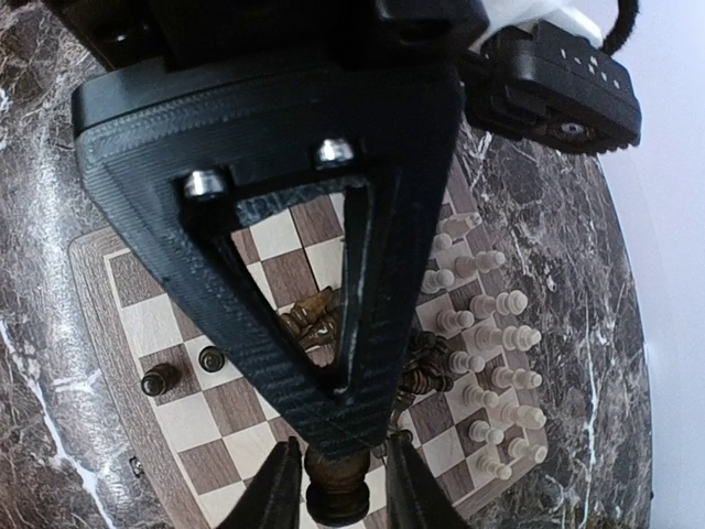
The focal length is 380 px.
Question: Q: fingertip offset to the marble at x=67, y=476 in gripper frame? Report lengths in cm. A rough figure will do. Don't use digits.
Answer: nineteen centimetres to the left / twelve centimetres down / four centimetres forward

